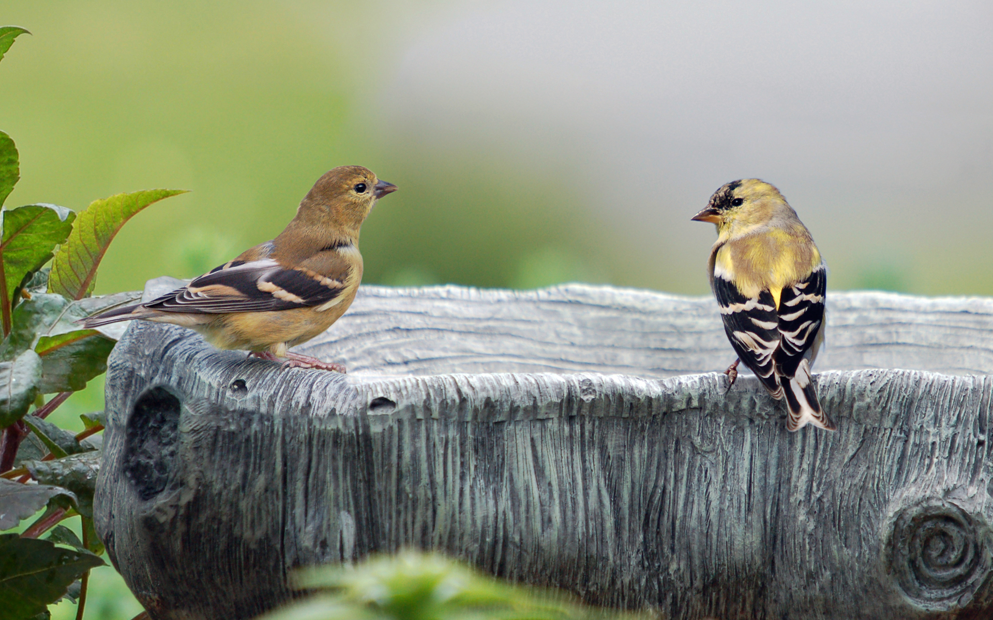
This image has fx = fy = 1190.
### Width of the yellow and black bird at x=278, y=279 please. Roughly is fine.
approx. 52 millimetres

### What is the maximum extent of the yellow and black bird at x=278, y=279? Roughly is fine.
approx. 115 millimetres

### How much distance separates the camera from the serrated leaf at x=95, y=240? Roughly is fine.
approx. 410 millimetres

